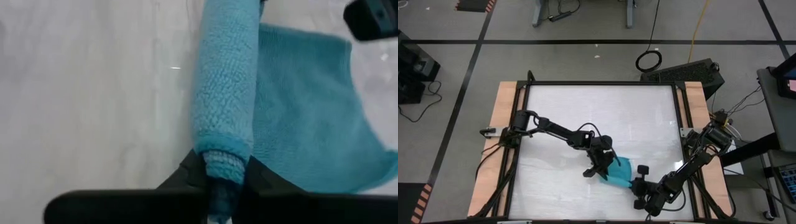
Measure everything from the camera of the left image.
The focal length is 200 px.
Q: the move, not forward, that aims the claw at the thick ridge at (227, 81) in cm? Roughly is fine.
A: 0cm right; 4cm up
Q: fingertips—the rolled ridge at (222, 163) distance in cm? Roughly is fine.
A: 4cm
